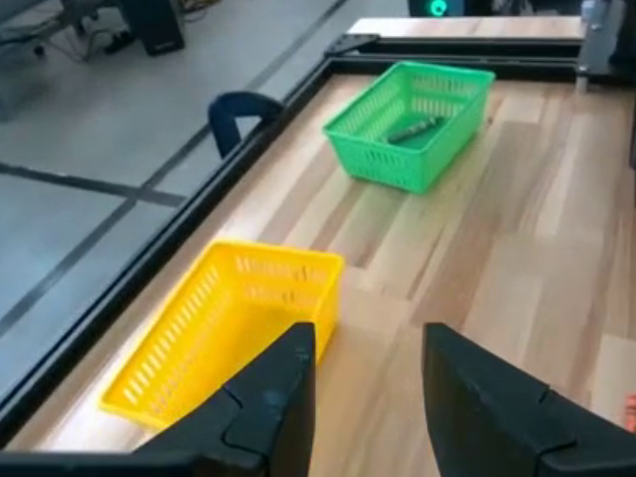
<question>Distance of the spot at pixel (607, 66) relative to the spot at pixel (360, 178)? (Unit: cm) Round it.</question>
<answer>Roughly 29 cm</answer>
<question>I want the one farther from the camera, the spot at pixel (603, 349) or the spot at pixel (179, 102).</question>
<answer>The spot at pixel (179, 102)</answer>
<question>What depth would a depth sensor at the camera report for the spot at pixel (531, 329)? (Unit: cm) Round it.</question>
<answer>Roughly 37 cm</answer>
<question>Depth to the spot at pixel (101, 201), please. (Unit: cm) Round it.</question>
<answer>Roughly 229 cm</answer>
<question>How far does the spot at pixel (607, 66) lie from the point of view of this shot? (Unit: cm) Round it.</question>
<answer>Roughly 56 cm</answer>
